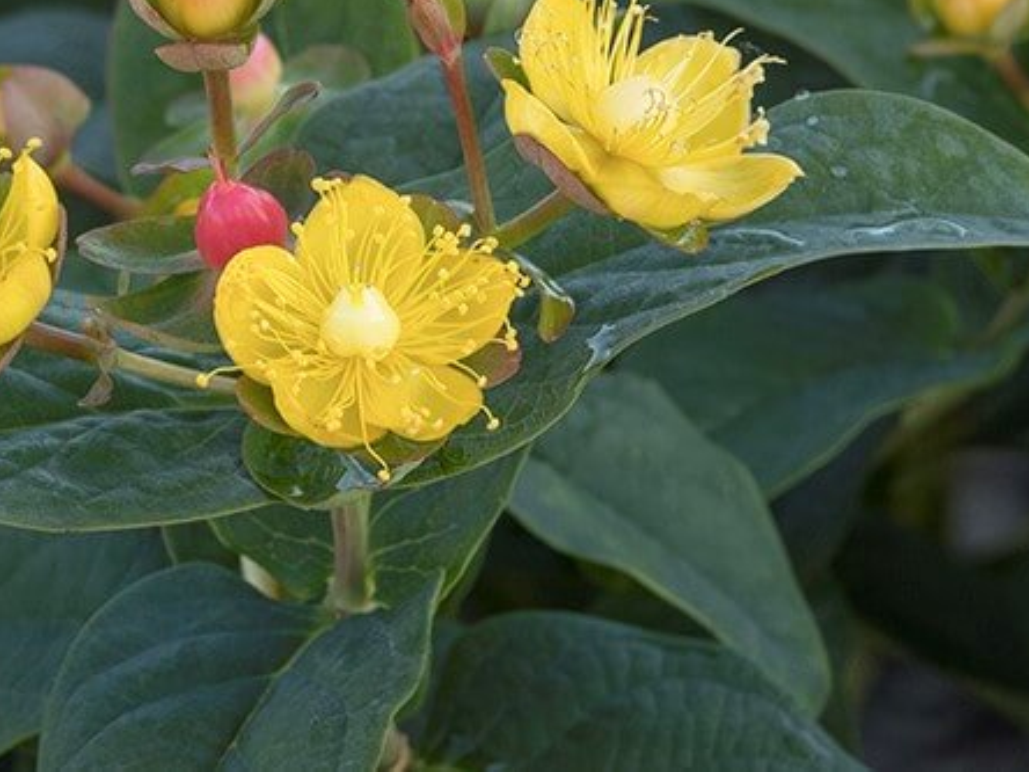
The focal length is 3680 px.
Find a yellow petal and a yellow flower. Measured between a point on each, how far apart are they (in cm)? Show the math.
Yellow petal: pixel (733, 184), depth: about 31.1 cm
Yellow flower: pixel (367, 321), depth: about 30.8 cm
Gap in the image plane: about 3.3 cm
Depth gap = 31.1 - 30.8 = 0.3 cm
Straight-line distance = sqrt(gap in the image plane^2 + depth gap^2) = sqrt(3.3^2 + 0.3^2) = 3.3 cm
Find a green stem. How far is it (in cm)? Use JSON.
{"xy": [469, 142], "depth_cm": 31.0}
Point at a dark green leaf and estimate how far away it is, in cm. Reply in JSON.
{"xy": [230, 680], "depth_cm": 33.6}
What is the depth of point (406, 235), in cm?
31.1
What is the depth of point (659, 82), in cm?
32.0
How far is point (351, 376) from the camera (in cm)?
30.9
